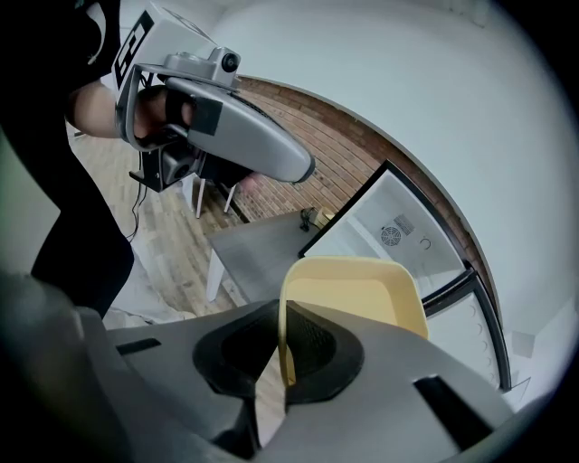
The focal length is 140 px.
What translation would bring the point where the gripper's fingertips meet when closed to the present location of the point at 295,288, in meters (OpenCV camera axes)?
(0.015, 0.007, 0.034)

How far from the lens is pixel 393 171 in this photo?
0.998 ft

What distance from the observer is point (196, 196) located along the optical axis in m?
1.387

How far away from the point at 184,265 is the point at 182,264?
0.017m

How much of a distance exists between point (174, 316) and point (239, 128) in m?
1.164

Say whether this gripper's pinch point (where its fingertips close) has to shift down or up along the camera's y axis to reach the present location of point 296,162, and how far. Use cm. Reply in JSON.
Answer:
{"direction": "up", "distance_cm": 9.2}

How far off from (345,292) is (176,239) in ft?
4.535

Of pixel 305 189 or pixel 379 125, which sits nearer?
pixel 379 125

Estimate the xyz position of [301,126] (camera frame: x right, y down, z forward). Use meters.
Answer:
(0.107, -0.845, 0.921)

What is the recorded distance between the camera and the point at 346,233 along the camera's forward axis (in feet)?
1.546

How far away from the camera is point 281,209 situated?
1.248m

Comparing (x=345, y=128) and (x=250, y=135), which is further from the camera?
(x=345, y=128)

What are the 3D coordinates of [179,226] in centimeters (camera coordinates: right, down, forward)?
(-103.9, -5.5, 110.3)

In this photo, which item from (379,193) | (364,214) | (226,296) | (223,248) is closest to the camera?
(223,248)

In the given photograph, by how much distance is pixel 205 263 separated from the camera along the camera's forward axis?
1061 mm

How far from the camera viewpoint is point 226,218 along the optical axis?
1497 millimetres

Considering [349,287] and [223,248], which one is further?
[223,248]

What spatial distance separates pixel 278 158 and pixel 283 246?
54.0cm

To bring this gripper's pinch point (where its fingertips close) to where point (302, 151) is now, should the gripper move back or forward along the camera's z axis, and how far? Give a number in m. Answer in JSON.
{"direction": "back", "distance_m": 0.037}

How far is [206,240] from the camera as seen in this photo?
3.936ft

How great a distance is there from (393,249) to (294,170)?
2.121 feet

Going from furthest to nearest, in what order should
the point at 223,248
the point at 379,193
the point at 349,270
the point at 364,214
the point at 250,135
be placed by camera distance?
the point at 364,214 → the point at 379,193 → the point at 223,248 → the point at 349,270 → the point at 250,135

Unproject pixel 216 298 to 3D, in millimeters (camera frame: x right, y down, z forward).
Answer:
(-560, 523, 935)

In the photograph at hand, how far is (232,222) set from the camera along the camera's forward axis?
1.510 m

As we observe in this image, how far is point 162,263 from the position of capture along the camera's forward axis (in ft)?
2.766

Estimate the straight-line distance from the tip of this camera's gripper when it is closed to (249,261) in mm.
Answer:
379

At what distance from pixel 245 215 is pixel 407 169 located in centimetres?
156.2
